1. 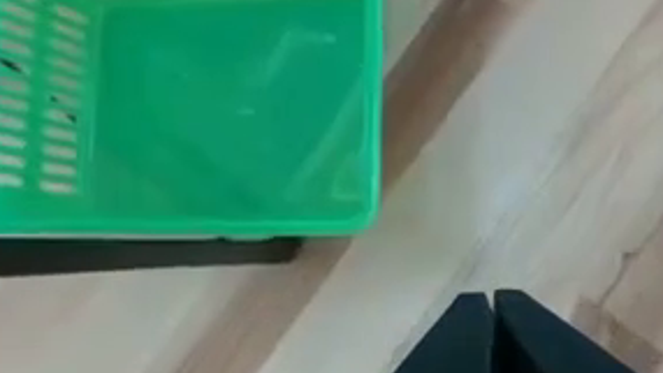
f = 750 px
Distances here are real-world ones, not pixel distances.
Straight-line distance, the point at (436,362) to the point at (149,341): 29.2 cm.
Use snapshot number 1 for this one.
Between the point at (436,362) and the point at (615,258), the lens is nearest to the point at (436,362).
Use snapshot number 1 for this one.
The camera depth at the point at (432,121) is 32.7 cm.
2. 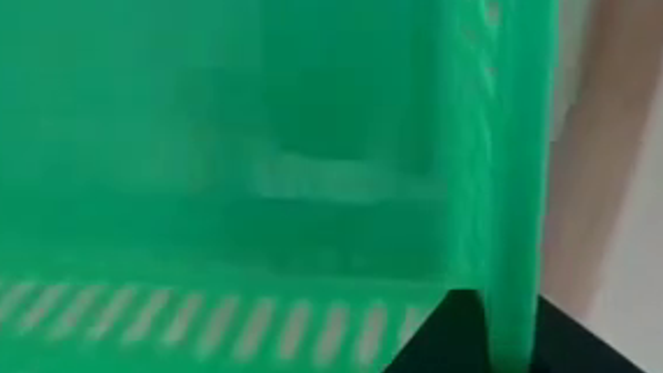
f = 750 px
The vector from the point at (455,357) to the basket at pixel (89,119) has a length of 12.7 cm.
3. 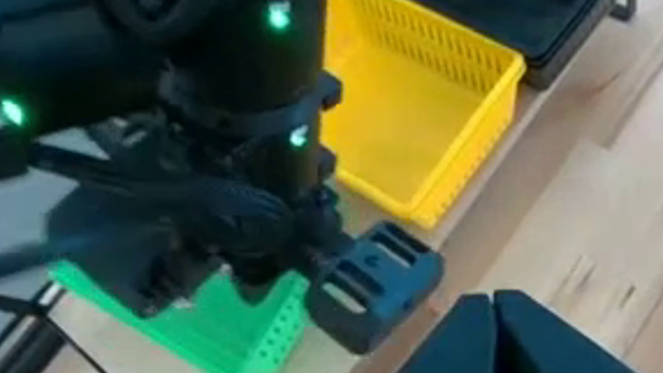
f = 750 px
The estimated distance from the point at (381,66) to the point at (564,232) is 16.5 cm.
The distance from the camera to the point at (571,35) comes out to 41.7 cm.
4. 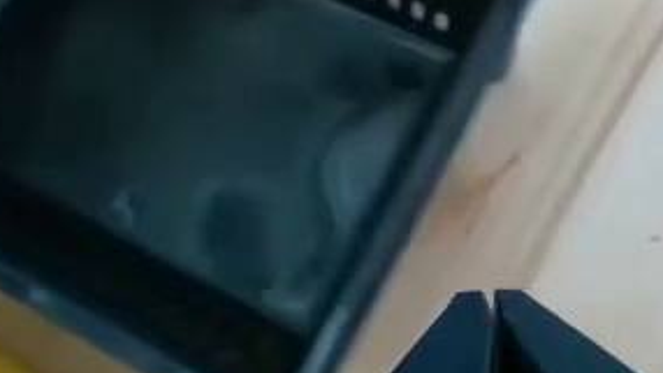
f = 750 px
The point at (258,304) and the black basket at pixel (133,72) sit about 9.3 cm from each other.
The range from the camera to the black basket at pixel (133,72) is 27.1 cm.
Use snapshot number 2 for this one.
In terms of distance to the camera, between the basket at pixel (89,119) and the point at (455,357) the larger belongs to the basket at pixel (89,119).
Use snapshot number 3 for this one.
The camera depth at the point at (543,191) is 48.0 cm.
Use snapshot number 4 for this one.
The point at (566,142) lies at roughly 24.9 cm from the camera.
